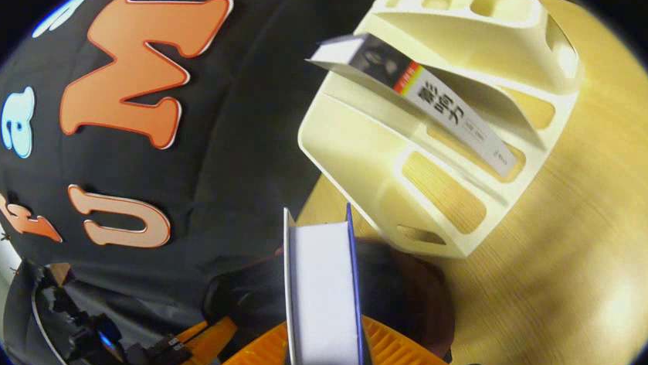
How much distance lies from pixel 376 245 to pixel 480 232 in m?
0.142

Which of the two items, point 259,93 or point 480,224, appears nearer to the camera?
point 480,224

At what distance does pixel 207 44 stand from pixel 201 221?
18.78 inches

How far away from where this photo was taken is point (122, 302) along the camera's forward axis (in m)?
0.547

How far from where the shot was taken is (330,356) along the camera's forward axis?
83 mm

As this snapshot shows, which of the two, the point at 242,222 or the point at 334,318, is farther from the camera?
the point at 242,222

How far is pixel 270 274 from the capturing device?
0.785 ft

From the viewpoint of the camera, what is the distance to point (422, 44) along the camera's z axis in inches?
11.87

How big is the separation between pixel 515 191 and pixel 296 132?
451 millimetres

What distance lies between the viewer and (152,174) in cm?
44.5

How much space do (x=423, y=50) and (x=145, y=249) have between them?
833 mm

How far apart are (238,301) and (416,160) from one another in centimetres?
34.3

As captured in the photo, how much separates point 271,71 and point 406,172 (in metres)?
0.331

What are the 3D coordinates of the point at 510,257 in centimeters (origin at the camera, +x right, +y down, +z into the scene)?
(21.1, 8.5, 20.5)

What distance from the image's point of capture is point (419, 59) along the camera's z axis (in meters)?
0.316

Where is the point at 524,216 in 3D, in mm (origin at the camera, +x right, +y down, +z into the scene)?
(225, 32, 206)

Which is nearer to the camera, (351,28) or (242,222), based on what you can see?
(351,28)

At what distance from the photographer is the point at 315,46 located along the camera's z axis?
43.6cm

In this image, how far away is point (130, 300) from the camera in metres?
0.565

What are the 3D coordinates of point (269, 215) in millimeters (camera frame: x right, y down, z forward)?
(-153, 102, 670)

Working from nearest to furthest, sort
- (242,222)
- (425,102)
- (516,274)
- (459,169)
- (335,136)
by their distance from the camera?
(425,102) → (516,274) → (459,169) → (335,136) → (242,222)

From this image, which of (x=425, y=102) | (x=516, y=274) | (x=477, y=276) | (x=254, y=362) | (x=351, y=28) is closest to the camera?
(x=254, y=362)

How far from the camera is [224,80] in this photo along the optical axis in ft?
1.325
